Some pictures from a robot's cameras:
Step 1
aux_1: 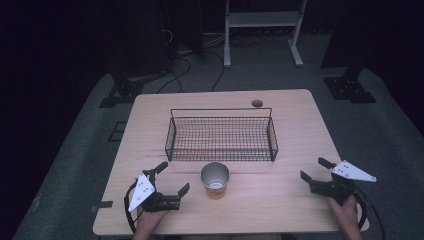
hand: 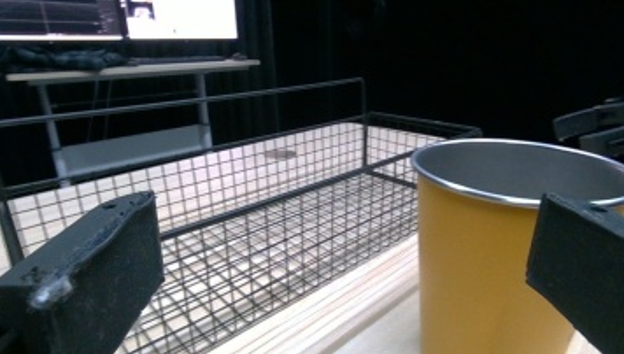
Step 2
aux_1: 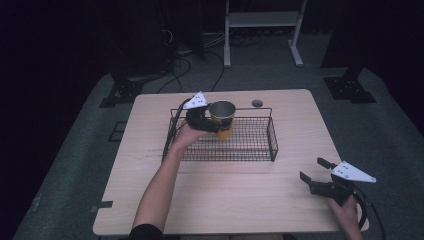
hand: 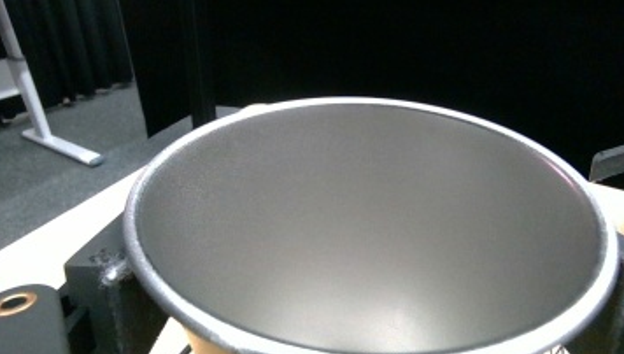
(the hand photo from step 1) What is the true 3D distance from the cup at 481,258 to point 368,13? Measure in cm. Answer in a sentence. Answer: The distance is about 164.5 centimeters.
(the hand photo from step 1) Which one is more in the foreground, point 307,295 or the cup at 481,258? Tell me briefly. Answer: The cup at 481,258, I think.
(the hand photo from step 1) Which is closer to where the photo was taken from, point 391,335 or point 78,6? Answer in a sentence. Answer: That's point 391,335.
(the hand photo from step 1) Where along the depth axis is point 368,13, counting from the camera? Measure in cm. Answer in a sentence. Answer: It's roughly 160.6 centimeters from the lens.
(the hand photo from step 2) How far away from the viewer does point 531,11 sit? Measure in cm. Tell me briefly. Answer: About 87.8 centimeters.
